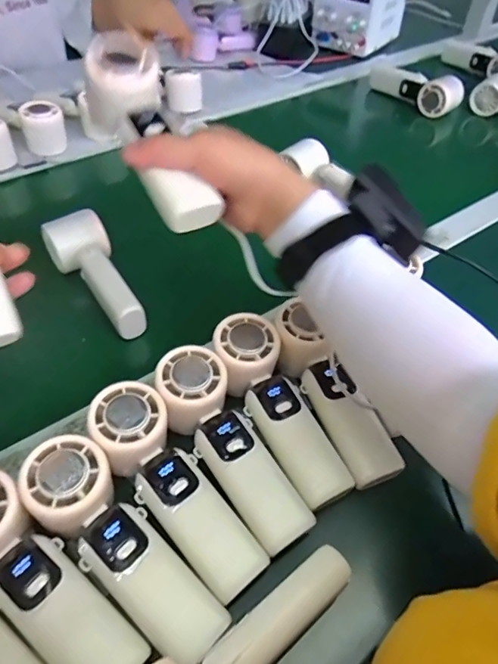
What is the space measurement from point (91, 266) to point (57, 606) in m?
0.296

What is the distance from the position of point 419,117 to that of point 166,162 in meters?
0.666

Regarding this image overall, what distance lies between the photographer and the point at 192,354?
0.392 metres

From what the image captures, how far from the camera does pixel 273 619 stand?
0.285 metres

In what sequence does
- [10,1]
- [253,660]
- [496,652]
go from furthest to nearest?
[10,1], [253,660], [496,652]

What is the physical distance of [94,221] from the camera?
0.521m

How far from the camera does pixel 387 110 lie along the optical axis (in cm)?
89.7

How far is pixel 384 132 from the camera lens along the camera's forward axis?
93.2 centimetres

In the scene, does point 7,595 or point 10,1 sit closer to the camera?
point 7,595

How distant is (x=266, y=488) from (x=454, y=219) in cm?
44.4

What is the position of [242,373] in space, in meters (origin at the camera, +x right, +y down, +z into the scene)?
(-0.005, 0.034, 0.398)

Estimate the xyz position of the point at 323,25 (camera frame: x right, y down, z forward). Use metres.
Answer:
(0.151, -0.623, 1.000)

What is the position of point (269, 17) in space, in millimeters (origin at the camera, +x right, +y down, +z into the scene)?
(40, -628, 983)

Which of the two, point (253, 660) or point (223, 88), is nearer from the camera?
point (253, 660)

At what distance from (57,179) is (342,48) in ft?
2.175

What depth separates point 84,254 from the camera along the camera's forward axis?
1.602 ft

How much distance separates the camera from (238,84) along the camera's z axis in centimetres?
89.1

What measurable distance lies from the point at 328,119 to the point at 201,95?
1.276 feet

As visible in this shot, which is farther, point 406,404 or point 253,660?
point 406,404

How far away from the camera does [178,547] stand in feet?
1.075

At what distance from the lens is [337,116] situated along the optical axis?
1066mm

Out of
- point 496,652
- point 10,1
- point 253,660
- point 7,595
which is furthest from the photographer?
point 10,1

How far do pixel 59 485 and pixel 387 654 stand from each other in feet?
0.698
